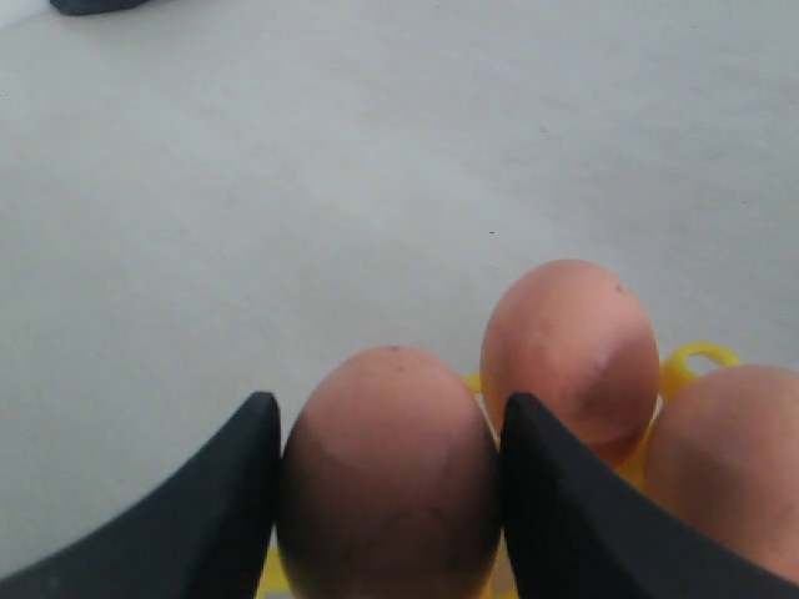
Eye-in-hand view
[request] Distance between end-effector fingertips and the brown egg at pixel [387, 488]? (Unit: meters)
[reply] 0.025
